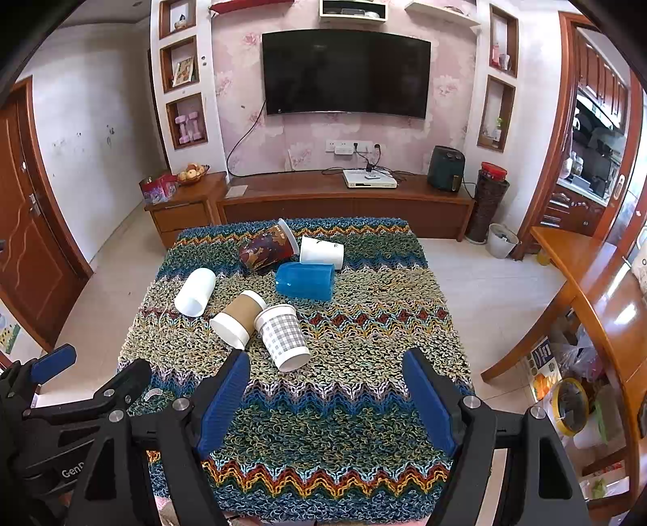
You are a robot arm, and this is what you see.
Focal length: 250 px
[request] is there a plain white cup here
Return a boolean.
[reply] True
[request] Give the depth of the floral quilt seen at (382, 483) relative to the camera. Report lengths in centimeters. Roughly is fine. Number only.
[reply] Not in view.
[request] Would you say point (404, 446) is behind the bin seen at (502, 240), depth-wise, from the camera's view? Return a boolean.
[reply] False
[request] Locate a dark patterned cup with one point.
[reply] (267, 245)
